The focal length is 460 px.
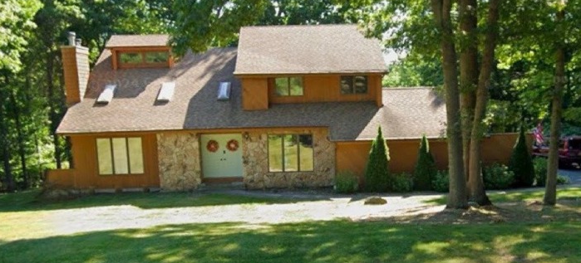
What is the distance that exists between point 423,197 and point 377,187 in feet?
7.02

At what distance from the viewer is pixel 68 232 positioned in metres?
9.26

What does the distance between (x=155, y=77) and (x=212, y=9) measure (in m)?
12.3

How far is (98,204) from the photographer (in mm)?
15831

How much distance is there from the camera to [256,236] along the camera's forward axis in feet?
23.8

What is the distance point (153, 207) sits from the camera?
48.2ft

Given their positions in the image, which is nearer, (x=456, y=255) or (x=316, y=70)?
(x=456, y=255)

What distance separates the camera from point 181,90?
19973 millimetres

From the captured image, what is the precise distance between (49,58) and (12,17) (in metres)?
11.7

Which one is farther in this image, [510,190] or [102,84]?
[102,84]

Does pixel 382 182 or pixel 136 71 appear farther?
pixel 136 71

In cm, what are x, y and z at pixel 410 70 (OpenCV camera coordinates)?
(1252, -646, 4888)

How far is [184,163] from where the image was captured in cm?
1829

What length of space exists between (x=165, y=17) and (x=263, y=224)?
72.6ft

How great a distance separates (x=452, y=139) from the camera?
971cm

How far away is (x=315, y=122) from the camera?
1819 cm

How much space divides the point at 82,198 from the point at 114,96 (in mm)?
4608

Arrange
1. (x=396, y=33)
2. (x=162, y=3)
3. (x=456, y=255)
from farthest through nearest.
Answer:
1. (x=162, y=3)
2. (x=396, y=33)
3. (x=456, y=255)

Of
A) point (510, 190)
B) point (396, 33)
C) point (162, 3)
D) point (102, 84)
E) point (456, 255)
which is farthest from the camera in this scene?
point (162, 3)

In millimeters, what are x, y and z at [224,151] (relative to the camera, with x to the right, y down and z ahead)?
(-2741, 830, 19051)

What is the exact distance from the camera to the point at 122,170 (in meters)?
18.5

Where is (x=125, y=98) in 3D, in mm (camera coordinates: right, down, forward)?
(-7058, -1426, 19377)

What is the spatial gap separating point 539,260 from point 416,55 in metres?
5.81
